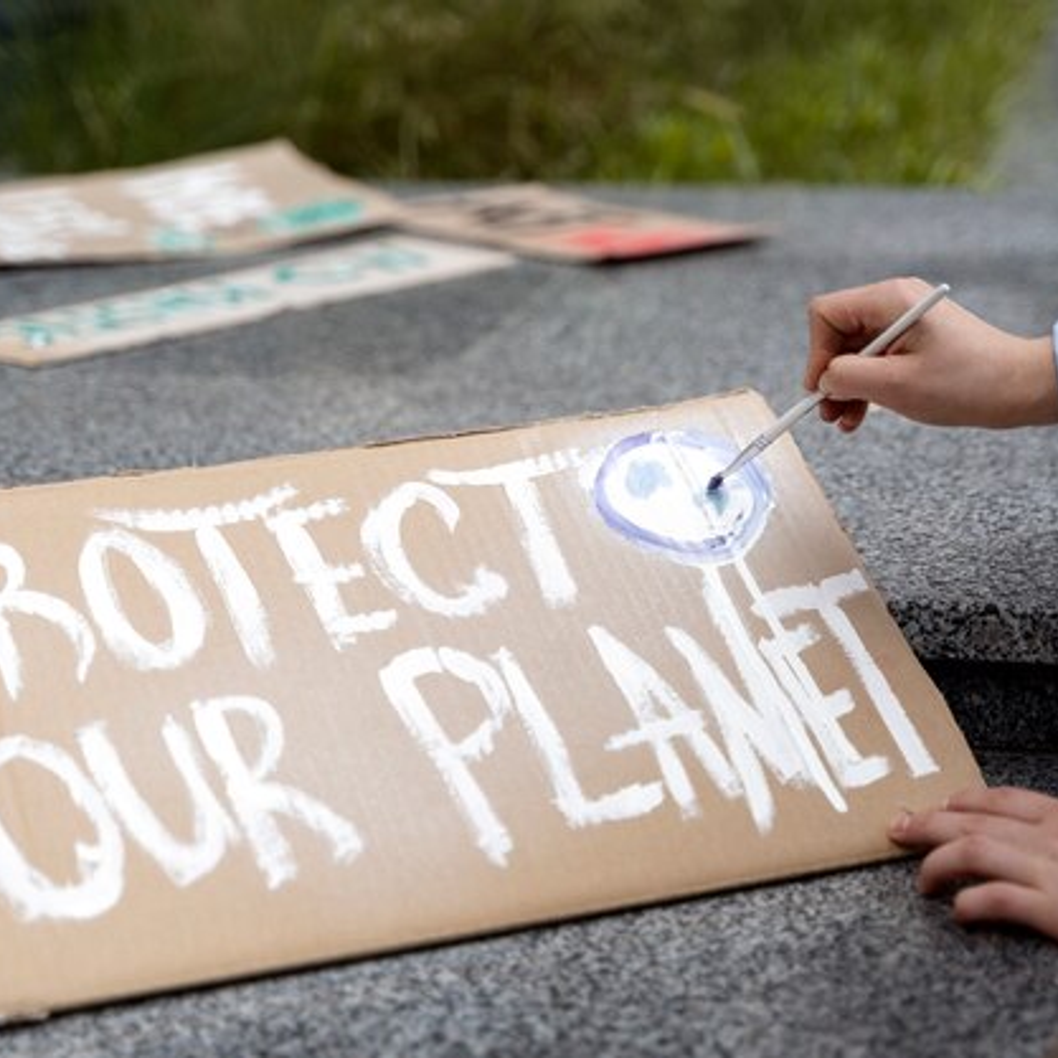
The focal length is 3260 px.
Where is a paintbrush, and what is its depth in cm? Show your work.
Pixel: (823, 397)
Endpoints: (709, 488), (947, 285)
Apparent size = √((947 - 709)² + (488 - 285)²) = 313 px
Actual size ≈ 15.5 cm
Depth = focal length × actual size / apparent size = 3260 × 15.5 / 313 = 161.4 cm
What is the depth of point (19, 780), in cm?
144.6
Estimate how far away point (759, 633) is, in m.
1.567
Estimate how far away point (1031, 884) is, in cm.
142.5
